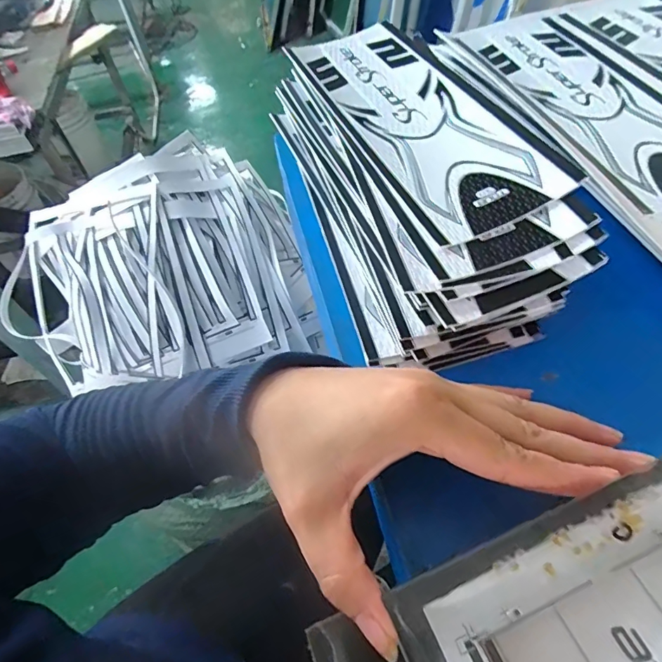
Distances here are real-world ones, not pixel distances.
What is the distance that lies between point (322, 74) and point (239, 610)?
0.497m

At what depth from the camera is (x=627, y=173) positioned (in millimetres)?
311

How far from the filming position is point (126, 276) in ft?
2.170

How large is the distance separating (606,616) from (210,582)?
421 mm

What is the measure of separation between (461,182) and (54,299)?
0.720m

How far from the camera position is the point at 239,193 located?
72.0 centimetres

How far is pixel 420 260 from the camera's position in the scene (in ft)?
0.820

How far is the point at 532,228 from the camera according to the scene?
255 mm

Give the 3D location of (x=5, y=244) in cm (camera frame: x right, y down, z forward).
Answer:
(-128.7, -34.4, 182.1)

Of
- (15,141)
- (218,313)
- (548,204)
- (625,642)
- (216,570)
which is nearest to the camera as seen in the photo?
(625,642)

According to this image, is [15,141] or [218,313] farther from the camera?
[15,141]

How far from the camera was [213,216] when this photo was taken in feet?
2.281

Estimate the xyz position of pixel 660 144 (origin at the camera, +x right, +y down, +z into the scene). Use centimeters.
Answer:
(23.2, -13.1, 32.4)

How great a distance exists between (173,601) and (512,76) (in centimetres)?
60.1

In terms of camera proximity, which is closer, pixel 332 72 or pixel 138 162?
pixel 332 72

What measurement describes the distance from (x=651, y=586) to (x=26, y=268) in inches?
33.91

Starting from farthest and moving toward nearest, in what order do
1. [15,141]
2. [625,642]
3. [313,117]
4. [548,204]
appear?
[15,141]
[313,117]
[548,204]
[625,642]

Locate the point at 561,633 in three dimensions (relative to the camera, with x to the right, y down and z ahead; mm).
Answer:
(83, 109, 165)

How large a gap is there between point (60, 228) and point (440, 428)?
2.353 ft

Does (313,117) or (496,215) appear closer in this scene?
(496,215)

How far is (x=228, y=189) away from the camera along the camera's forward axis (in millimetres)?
714

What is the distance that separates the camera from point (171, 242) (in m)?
0.658

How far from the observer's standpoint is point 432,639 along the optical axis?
0.170 meters
